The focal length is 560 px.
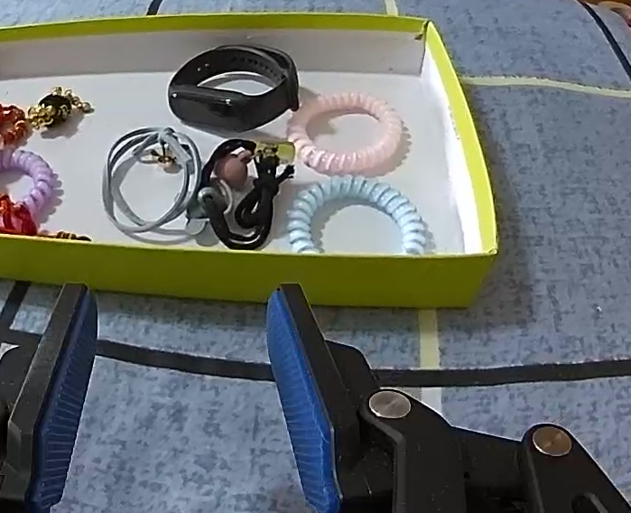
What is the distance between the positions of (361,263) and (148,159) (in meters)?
0.119

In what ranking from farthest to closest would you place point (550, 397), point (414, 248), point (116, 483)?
point (414, 248) → point (550, 397) → point (116, 483)

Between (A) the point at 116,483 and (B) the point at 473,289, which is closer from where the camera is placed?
(A) the point at 116,483

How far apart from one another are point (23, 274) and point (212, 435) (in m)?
0.095

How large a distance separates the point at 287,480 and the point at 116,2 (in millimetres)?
320

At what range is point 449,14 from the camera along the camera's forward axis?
0.324m

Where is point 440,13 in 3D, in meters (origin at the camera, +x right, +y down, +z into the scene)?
(0.086, -0.147, 0.324)

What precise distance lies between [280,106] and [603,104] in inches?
7.36

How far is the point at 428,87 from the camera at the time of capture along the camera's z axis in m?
0.275

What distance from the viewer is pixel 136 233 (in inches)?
8.43

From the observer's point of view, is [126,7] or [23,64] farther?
[126,7]

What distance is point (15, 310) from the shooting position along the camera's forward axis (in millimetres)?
189

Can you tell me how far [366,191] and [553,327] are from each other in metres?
0.093

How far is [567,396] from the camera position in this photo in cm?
17.9

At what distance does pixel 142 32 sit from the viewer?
268 mm

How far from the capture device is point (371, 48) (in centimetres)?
27.6

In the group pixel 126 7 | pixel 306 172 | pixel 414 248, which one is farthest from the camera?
pixel 126 7

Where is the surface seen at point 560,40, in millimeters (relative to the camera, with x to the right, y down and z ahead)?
(165, -127, 315)

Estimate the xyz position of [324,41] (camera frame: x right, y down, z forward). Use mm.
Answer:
(8, -109, 273)

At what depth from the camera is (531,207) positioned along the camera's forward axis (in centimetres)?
23.2

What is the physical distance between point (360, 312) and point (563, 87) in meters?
0.187

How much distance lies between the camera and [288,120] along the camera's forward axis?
0.247 m

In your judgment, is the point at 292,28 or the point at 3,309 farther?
the point at 292,28
